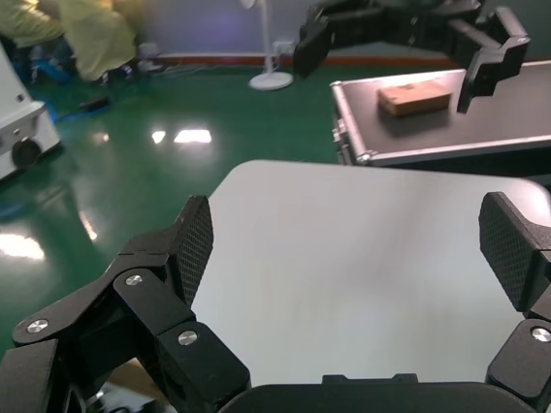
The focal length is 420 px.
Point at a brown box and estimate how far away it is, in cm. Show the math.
Location: (404, 100)
Edge pixels: (379, 104), (451, 92)
Size in the image = sqrt((451 - 379)**2 + (104 - 92)**2) = 73 px
Actual size ~ 28.0 cm
Depth = focal length * actual size / size in the image = 420 * 28.0 / 73 = 161.1 cm
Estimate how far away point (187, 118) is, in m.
2.794
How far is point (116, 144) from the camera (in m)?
2.493
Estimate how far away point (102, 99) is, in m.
3.011
